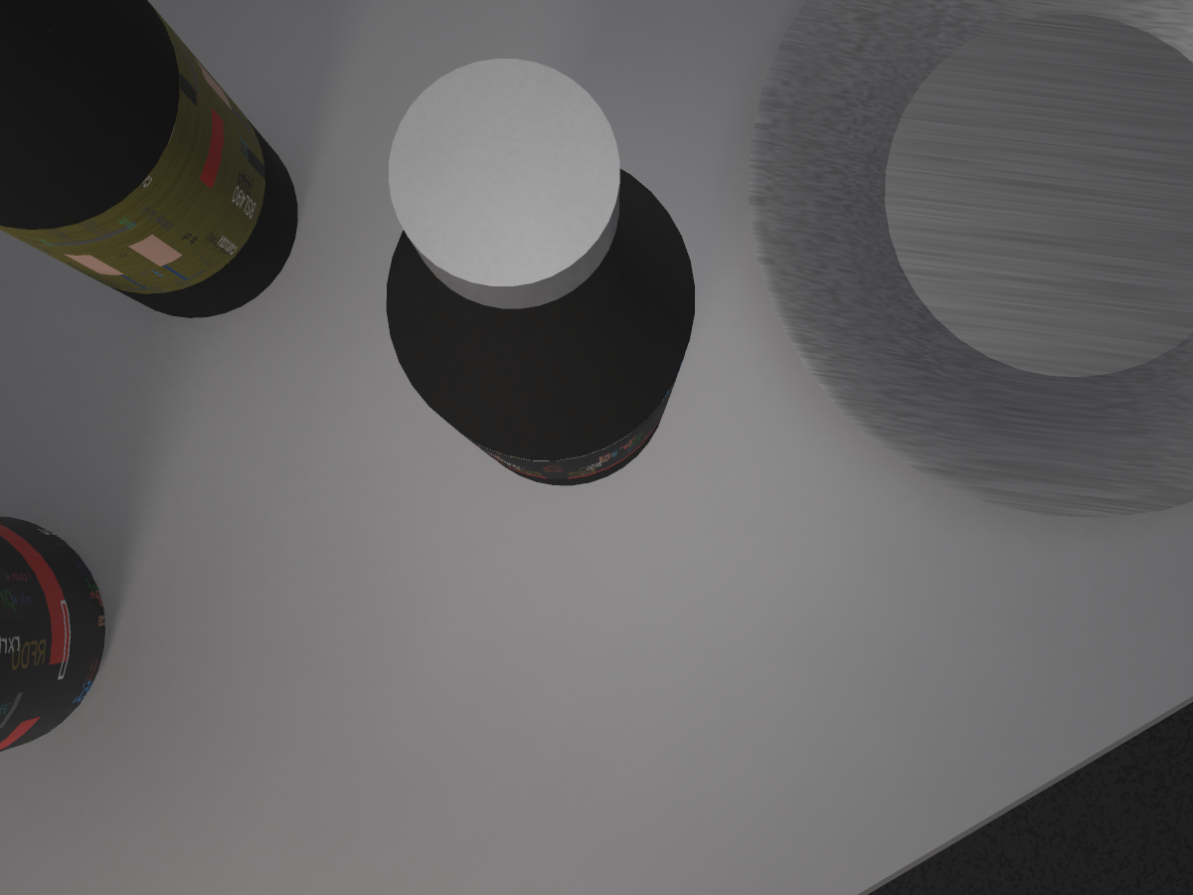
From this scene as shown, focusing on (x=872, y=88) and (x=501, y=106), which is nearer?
(x=501, y=106)

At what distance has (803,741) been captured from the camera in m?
0.408

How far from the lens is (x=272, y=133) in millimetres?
422

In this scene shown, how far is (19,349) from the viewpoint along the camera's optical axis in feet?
1.373

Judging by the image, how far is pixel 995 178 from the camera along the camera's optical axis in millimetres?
415

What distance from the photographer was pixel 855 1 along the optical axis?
40.9 centimetres

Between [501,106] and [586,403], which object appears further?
[586,403]

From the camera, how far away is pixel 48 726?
395mm

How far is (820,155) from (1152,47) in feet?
0.340

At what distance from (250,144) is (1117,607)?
27.0 cm

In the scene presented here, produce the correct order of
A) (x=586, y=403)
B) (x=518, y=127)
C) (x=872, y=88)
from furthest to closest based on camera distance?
(x=872, y=88) > (x=586, y=403) > (x=518, y=127)

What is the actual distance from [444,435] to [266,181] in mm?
87

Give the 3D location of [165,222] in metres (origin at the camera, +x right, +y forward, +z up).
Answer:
(-0.099, 0.329, 0.052)

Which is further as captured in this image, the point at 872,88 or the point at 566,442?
the point at 872,88

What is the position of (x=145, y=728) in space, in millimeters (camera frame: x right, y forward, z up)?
(-129, 410, -80)

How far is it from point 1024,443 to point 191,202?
0.231m

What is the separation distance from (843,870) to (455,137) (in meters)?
0.285

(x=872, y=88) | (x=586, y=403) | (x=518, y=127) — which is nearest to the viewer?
(x=518, y=127)

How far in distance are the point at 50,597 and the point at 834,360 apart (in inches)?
8.63

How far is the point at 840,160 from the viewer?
410 mm

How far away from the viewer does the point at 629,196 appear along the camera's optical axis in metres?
0.259

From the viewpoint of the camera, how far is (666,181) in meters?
0.420

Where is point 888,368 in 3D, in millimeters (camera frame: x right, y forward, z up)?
(82, 403, 22)
